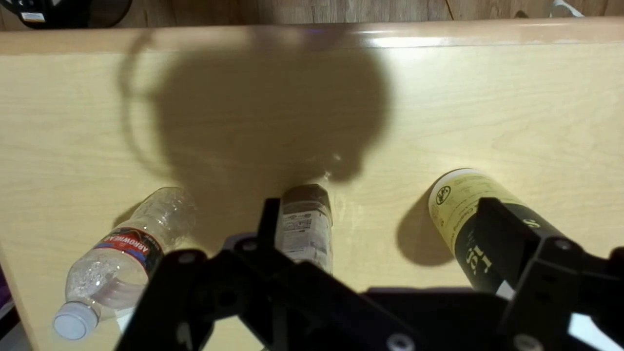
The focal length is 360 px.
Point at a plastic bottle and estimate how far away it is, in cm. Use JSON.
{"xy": [109, 273], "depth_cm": 28.8}
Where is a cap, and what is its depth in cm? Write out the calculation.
Location: (76, 317)
Endpoints: (59, 309), (89, 332)
Size in the image = sqrt((89 - 59)^2 + (332 - 309)^2) = 38 px
True size ≈ 2.7 cm
Depth = focal length * true size / size in the image = 360 * 2.7 / 38 = 25.6 cm
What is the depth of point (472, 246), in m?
0.31
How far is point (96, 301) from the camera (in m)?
0.28
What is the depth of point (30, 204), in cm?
45.2
